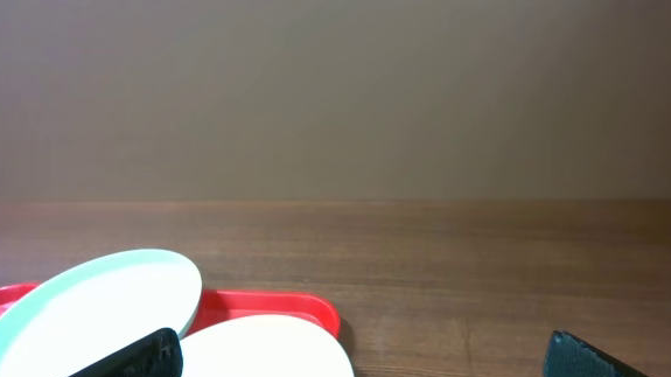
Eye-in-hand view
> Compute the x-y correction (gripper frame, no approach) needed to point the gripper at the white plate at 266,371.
79 mm left / 175 mm down
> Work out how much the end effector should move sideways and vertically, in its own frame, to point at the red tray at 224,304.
145 mm left / 180 mm down
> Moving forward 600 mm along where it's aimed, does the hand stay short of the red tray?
no
